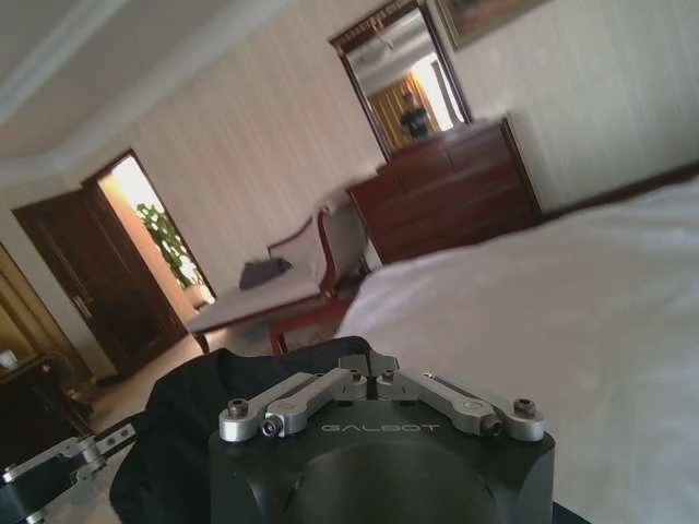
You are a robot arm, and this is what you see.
<question>How far back from the lens is the spot at pixel (613, 492)?
(1) 0.28m (2) 0.16m (3) 0.48m (4) 0.81m</question>
<answer>(3)</answer>
<question>how much farther is the spot at pixel (261, 243) compared to the spot at pixel (565, 48)
(1) 0.77m (2) 1.42m</question>
<answer>(2)</answer>
<question>What depth does the camera see the spot at pixel (220, 309) at?
(1) 3.72m (2) 2.19m (3) 6.33m (4) 1.29m</question>
<answer>(1)</answer>
<question>how far behind the spot at pixel (359, 318), depth-wise, is the spot at pixel (413, 130)?
(1) 1.88m (2) 1.23m</question>
<answer>(1)</answer>
